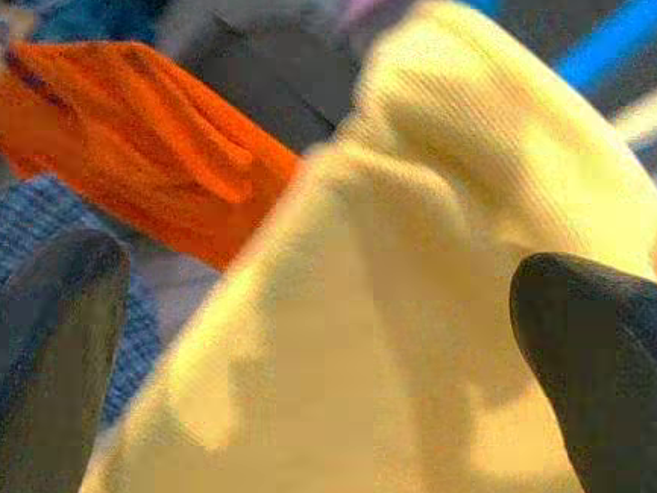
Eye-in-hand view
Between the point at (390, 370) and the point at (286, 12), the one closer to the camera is the point at (390, 370).
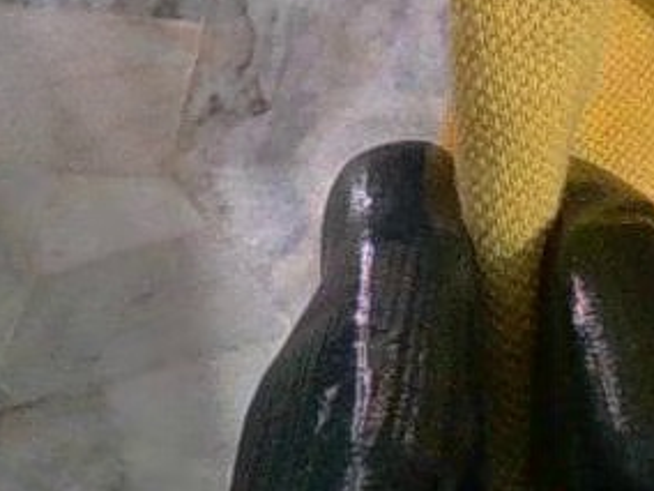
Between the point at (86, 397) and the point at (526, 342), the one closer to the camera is the point at (526, 342).
